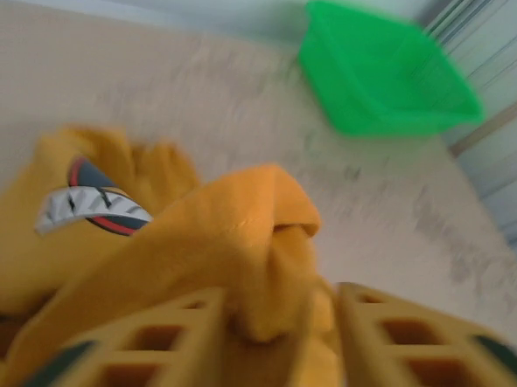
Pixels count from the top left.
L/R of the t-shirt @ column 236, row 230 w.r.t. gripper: left
